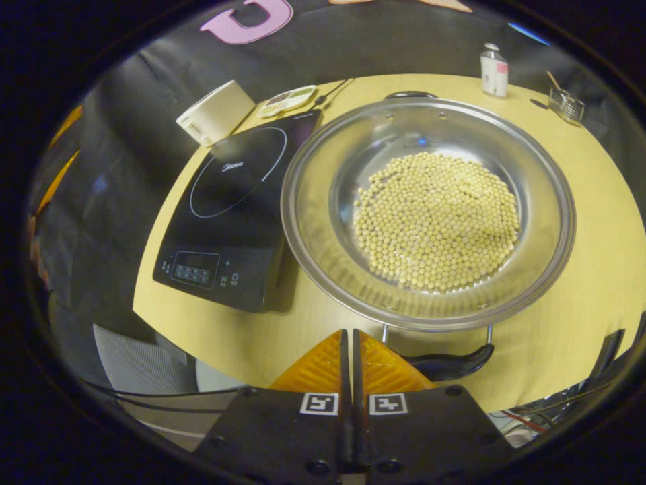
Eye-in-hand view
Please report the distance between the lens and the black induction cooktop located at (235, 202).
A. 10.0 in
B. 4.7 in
A
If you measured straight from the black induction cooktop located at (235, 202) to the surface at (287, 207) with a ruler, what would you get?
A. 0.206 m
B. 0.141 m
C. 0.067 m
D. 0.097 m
D
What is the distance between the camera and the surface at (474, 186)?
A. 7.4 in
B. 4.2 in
A
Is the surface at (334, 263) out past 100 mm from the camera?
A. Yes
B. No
A
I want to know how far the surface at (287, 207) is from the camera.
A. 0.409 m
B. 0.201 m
B
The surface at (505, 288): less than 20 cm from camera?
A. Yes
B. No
A
